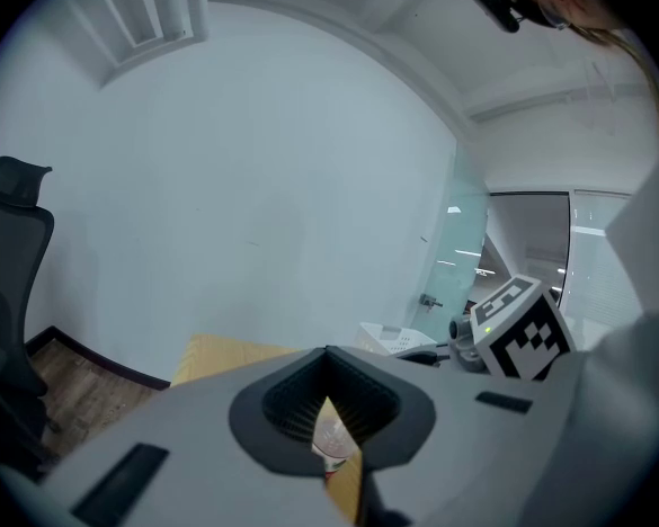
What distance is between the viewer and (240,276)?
713 mm

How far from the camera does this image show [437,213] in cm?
116.0

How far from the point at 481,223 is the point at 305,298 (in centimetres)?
182.2

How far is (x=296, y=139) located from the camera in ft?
2.265

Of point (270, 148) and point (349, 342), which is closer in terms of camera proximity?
point (270, 148)

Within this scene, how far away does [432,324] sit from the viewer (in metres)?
1.242

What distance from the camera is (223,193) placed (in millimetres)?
621

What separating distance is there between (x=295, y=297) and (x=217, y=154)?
75.8 centimetres

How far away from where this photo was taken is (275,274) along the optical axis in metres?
0.776

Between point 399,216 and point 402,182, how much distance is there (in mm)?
221

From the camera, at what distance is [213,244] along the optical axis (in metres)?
0.643

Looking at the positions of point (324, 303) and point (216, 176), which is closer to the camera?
point (216, 176)

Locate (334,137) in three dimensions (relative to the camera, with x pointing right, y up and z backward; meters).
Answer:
(0.026, 0.644, -0.756)

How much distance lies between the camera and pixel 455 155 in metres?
1.054

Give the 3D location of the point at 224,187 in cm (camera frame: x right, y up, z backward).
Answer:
(-44.3, 32.5, -61.8)

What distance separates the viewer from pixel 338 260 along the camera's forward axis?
35.31 inches

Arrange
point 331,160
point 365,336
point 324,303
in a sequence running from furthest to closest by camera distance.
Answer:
point 324,303 → point 331,160 → point 365,336

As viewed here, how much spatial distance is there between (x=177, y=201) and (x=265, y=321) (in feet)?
2.255

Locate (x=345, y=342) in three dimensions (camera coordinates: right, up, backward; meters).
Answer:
(0.102, -0.508, -1.025)

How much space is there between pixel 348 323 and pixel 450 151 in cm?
162.8

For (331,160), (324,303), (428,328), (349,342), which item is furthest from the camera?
(428,328)

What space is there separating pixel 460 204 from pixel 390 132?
2.639ft

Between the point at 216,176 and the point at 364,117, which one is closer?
the point at 216,176
